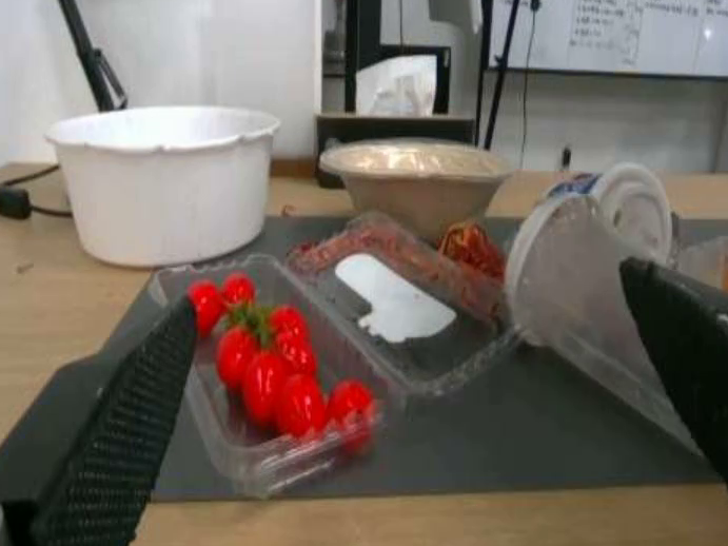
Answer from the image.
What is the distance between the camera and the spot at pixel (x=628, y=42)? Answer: Its depth is about 259.6 centimeters.
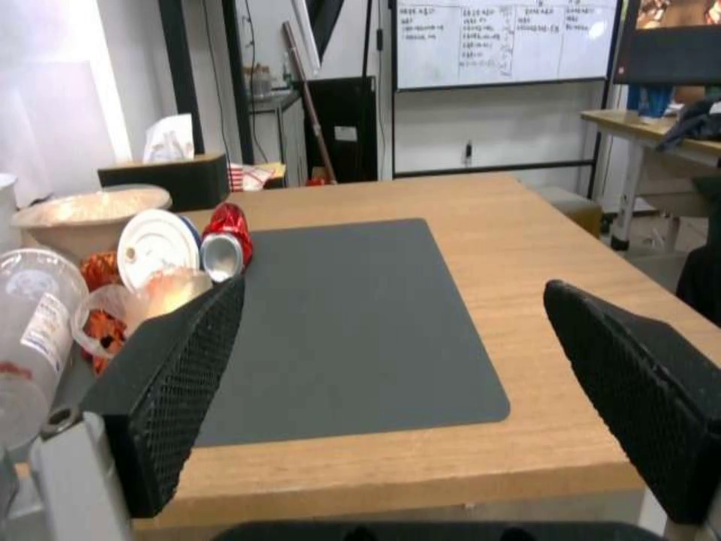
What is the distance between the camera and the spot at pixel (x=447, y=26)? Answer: Its depth is about 237.6 centimeters.
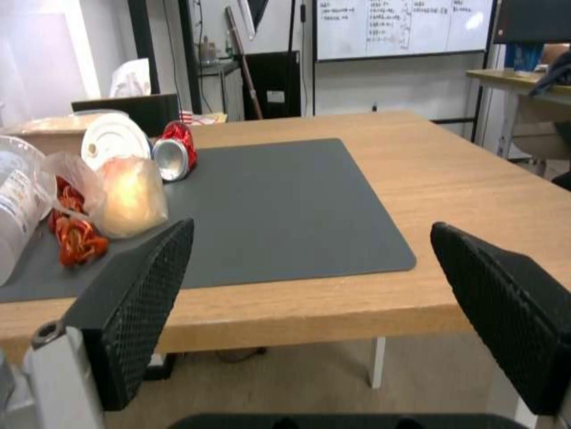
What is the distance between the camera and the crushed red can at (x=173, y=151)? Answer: Its depth is about 44.4 centimeters.
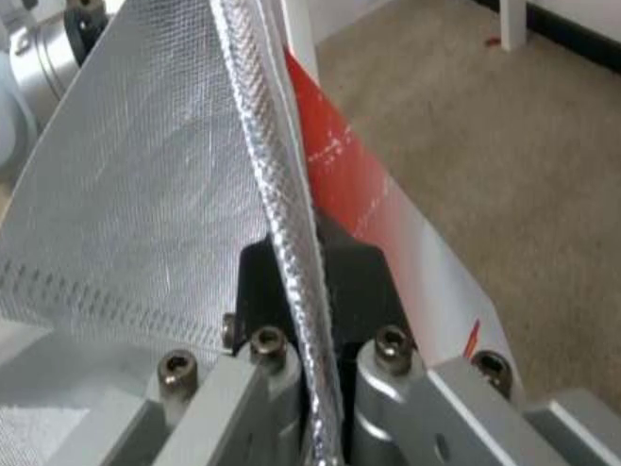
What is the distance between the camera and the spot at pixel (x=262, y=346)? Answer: Its depth is about 9.6 centimeters.
